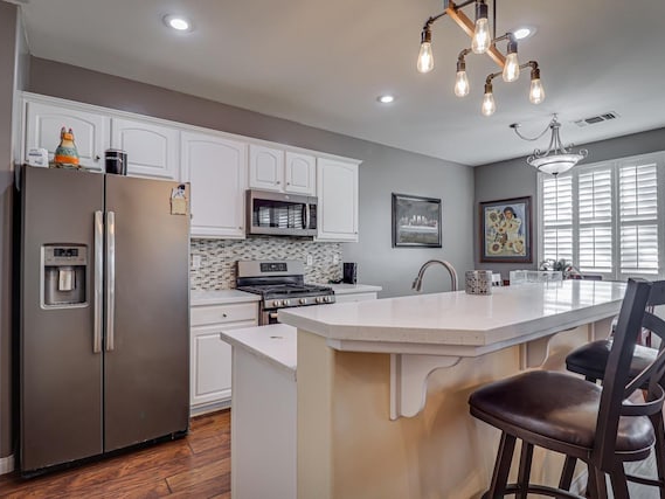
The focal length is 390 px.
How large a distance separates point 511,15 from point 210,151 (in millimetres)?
2308

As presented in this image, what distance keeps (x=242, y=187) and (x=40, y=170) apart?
4.76 feet

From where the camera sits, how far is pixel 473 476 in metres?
1.46

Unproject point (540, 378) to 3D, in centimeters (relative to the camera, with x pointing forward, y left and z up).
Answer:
(126, -69, -42)

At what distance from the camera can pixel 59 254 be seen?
2202 mm

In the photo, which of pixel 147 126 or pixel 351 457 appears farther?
pixel 147 126

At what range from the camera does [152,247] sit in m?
2.46

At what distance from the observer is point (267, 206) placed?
3460 millimetres

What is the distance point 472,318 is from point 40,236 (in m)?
2.27

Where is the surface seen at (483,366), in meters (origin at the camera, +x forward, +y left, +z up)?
(1.47, -0.58, -0.45)

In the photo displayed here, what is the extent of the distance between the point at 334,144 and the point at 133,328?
2.90 m

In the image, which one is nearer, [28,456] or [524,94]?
[28,456]

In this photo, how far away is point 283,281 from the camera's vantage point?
3.82m

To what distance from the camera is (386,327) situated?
2.89 ft

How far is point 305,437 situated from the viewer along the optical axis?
1.09m

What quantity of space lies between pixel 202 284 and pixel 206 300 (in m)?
0.61

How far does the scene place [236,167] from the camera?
10.8 feet

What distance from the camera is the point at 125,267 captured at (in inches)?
92.9

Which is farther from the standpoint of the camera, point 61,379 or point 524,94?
point 524,94

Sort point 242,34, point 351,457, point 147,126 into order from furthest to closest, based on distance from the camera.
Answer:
1. point 147,126
2. point 242,34
3. point 351,457

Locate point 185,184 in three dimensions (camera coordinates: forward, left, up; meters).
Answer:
(2.60, 0.97, 0.43)

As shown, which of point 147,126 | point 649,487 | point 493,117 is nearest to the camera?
point 649,487

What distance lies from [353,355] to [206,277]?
2681mm
